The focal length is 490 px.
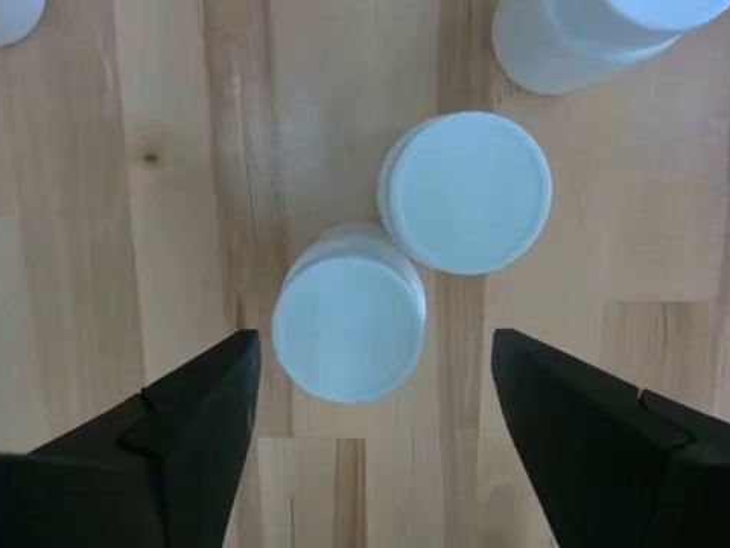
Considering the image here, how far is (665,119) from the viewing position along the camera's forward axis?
0.17m

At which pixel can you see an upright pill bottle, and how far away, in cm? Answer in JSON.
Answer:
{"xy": [347, 323], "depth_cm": 11.2}

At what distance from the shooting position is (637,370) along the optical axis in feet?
0.63

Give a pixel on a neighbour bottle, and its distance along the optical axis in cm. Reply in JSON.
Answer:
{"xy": [466, 189], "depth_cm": 10.7}

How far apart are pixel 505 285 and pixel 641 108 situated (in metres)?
0.07

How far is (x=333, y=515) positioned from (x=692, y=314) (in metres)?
0.16

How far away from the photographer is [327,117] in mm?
174

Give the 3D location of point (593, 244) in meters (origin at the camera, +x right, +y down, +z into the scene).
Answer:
(0.082, -0.011, 0.182)

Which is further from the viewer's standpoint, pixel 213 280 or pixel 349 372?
pixel 213 280

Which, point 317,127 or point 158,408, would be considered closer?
point 158,408

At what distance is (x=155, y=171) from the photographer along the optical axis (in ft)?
0.58

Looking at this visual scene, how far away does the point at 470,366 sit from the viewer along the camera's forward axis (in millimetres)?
191

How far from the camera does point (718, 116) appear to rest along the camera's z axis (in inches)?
6.82

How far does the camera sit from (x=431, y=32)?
0.17 m

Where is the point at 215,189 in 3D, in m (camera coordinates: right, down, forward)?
(-0.055, -0.031, 0.179)

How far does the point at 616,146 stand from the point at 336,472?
0.529 ft

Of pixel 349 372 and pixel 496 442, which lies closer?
pixel 349 372

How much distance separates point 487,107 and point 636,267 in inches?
3.12

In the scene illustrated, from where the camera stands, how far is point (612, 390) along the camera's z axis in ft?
0.25
